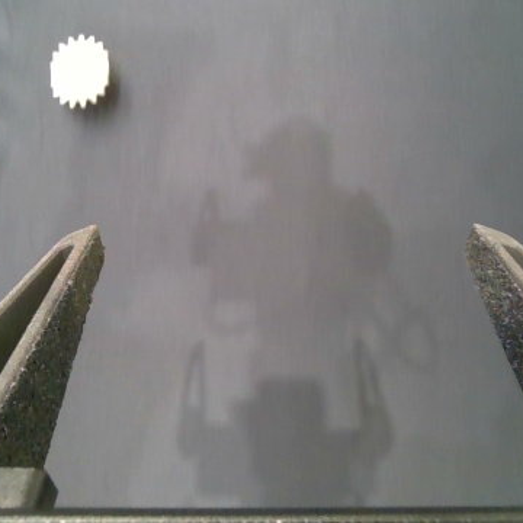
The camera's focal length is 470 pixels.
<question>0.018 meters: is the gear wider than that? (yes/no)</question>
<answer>yes</answer>
